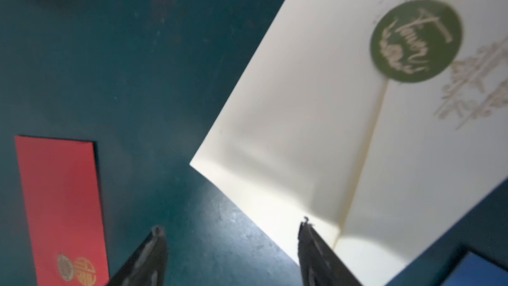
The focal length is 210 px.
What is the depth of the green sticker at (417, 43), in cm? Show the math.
True size ≈ 3.0 cm
Edges: (398, 5), (434, 76)
Size in pixels = sqrt((434 - 398)^2 + (76 - 5)^2) = 80 px
Depth = focal length * true size / size in pixels = 210 * 3.0 / 80 = 7.9 cm
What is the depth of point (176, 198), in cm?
14.0
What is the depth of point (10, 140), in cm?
21.2
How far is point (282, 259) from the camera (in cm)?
11.7
